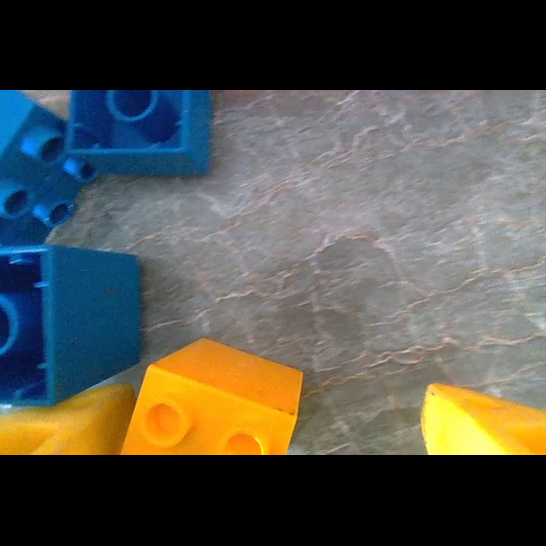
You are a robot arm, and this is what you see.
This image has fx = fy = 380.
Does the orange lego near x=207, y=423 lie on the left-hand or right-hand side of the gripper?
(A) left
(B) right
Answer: A
